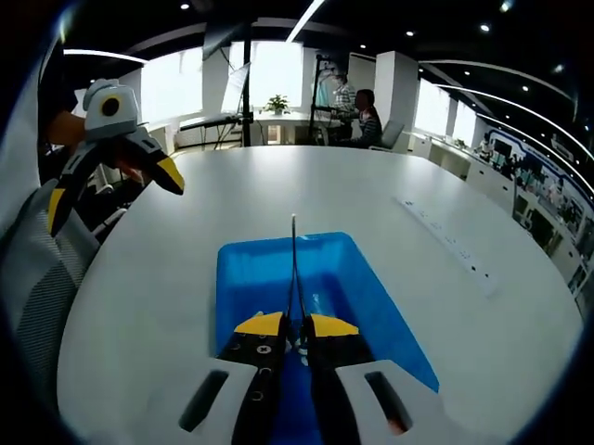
- Tell me which of pixel x=364, y=243 and the container located at x=251, y=279 sits nearer to the lens. Tell me briefly.
- The container located at x=251, y=279 is closer.
- How far off is the tweezers located at x=292, y=265 from whoever took this picture? Tell me briefly.
- Depth: 187 mm.
- how much deeper in the frame is pixel x=342, y=121 than pixel x=300, y=186
Tell me briefly.
- by 1690 mm
- Find out if pixel x=306, y=296 is farther than 100 mm from the camera
(yes/no)
- yes
- Does pixel x=161, y=322 or pixel x=348, y=195 sit farther from the camera? Tell me briefly.
- pixel x=348, y=195
- Determine the distance from the container located at x=251, y=279 to pixel x=342, y=121. Tell me briefly.
- Best guess: 2388 mm.
- Checking: how far is pixel x=333, y=238 from my camera right now? Tell me briefly.
- About 185 mm.
